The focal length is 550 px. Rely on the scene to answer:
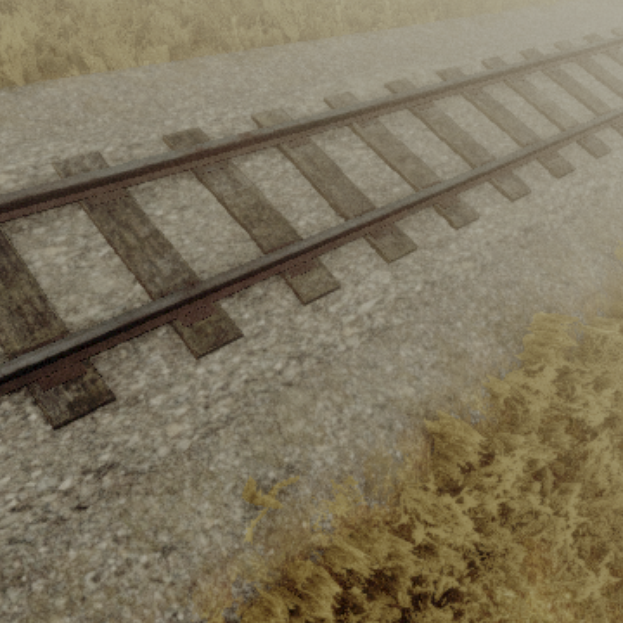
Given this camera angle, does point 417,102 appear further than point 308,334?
Yes

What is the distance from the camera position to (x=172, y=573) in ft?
12.8

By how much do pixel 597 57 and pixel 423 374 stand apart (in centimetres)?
831

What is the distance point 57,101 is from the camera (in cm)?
647

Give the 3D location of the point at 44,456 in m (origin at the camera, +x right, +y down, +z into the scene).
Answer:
(-1.77, 0.98, 4.10)

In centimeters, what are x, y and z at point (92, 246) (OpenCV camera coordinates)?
(-185, -56, 521)

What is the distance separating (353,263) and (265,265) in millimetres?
964

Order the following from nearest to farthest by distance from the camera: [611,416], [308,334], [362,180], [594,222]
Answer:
1. [308,334]
2. [611,416]
3. [362,180]
4. [594,222]

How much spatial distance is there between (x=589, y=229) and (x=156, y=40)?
6.28 metres

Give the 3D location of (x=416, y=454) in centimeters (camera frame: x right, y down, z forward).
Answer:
(95, 127, 483)

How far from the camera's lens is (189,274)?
512cm

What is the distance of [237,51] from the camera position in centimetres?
838

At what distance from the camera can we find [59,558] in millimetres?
3875

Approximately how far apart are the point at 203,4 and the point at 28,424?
6.75m

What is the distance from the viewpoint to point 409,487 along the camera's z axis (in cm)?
480

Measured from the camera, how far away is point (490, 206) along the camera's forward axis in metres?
6.55

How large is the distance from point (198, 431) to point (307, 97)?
181 inches

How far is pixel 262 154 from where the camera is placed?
6.33 metres

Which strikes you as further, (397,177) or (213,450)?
(397,177)

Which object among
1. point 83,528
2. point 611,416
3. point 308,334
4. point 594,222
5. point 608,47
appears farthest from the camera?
point 608,47

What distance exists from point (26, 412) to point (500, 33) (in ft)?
31.8

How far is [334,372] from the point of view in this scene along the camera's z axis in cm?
499

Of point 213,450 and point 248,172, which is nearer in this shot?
point 213,450
